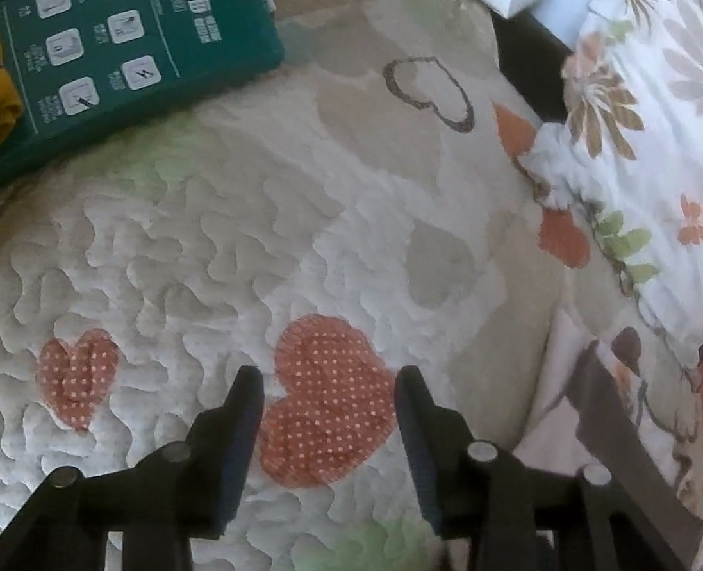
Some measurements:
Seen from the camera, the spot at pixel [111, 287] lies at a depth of 16.5 cm.
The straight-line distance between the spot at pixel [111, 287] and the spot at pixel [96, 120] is 9.5 cm.
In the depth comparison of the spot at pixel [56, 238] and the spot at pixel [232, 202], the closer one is the spot at pixel [56, 238].
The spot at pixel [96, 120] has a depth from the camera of 16.8 cm.
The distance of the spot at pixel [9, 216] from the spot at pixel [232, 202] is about 12.9 cm.
